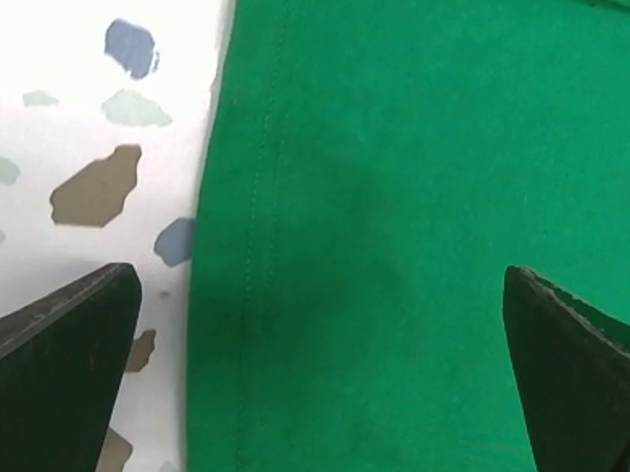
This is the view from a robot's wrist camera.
* **fingertips to the green cloth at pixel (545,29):** 12cm.
